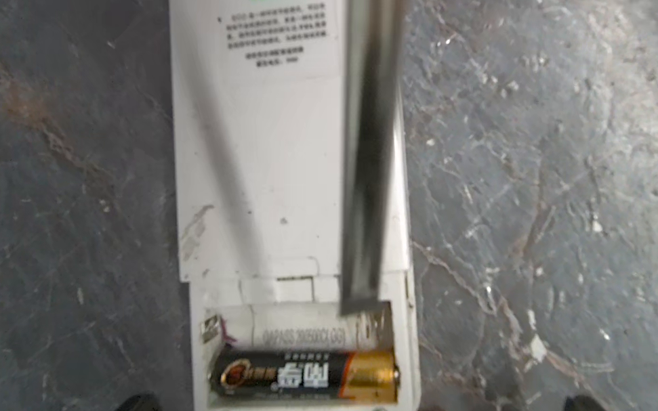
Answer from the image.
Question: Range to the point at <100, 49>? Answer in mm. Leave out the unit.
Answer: 133

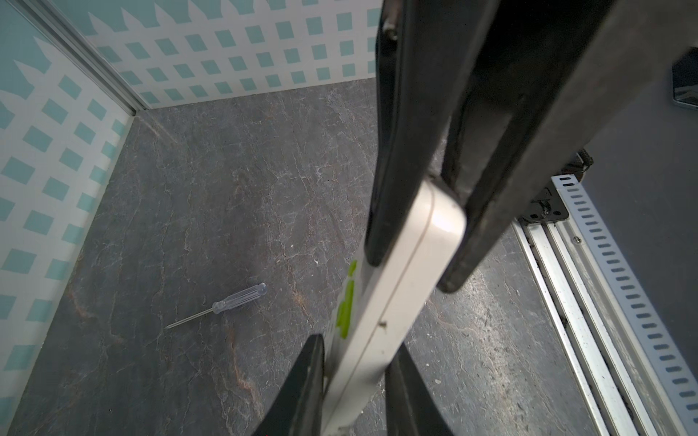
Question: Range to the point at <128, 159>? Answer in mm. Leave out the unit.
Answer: 488

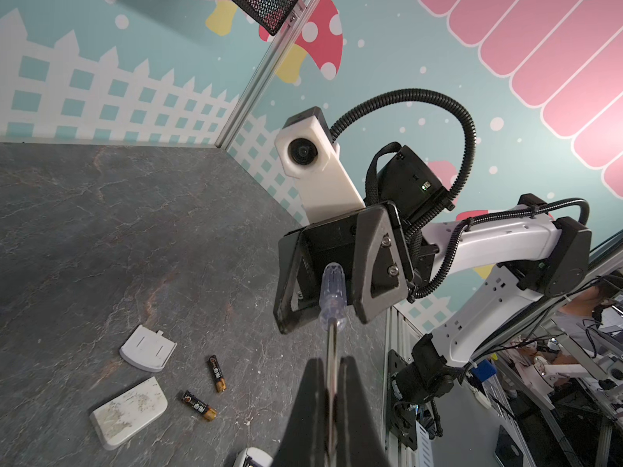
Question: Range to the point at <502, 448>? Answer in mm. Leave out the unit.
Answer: 658

